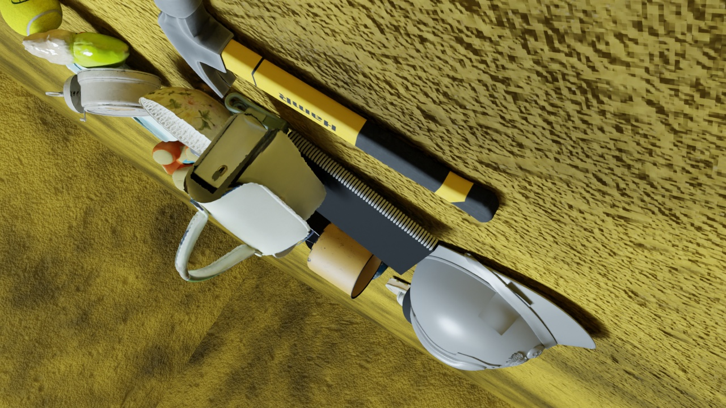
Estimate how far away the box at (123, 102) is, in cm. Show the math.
Edges: (65, 102), (177, 139)
True size ≈ 18.4 cm
Size in the image = √((177 − 65)² + (139 − 102)²) = 118 px
Focal length ≈ 520 px
Distance from the camera = focal length × true size ÷ size in the image = 520 × 18.4 ÷ 118 = 81.1 cm
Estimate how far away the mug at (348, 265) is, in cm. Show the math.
Edges: (315, 242), (370, 281)
True size ≈ 11.0 cm
Size in the image = √((370 − 315)² + (281 − 242)²) = 67 px
Distance from the camera = focal length × true size ÷ size in the image = 520 × 11.0 ÷ 67 = 85.4 cm
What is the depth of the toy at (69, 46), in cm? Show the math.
Edges: (22, 43), (128, 52)
True size ≈ 13.5 cm
Size in the image = √((128 − 22)² + (52 − 43)²) = 106 px
Distance from the camera = focal length × true size ÷ size in the image = 520 × 13.5 ÷ 106 = 66.2 cm
